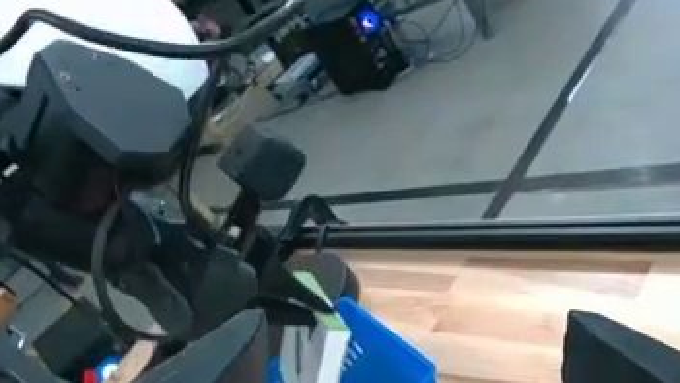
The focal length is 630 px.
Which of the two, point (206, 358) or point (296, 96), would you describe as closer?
point (206, 358)

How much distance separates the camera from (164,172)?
0.322 m

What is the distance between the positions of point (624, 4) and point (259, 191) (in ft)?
9.069

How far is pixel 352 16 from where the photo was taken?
3.483m

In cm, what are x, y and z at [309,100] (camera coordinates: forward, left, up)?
(431.6, 19.6, 60.5)

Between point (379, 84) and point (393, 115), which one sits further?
point (379, 84)

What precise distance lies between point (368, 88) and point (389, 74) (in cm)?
15.8

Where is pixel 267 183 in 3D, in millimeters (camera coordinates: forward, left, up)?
(386, 43, 4)

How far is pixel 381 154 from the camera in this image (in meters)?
2.973

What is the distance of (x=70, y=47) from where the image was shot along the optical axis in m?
0.319

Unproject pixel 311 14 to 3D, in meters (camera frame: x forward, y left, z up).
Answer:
(3.752, 0.158, 1.016)

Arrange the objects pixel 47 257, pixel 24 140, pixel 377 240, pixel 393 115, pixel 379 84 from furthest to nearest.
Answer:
pixel 379 84, pixel 393 115, pixel 377 240, pixel 47 257, pixel 24 140

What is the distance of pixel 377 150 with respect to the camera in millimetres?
3043

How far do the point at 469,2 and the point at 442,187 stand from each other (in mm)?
1353

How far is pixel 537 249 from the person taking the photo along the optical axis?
1.743 feet

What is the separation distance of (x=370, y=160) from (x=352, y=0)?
42.87 inches

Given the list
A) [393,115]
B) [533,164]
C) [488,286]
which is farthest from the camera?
[393,115]

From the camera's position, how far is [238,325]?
0.098 m

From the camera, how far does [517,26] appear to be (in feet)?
10.540

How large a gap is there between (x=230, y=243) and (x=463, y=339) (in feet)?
0.704

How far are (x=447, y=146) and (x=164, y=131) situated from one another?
7.890ft

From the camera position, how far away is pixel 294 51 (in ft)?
14.383

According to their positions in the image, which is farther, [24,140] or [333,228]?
[333,228]
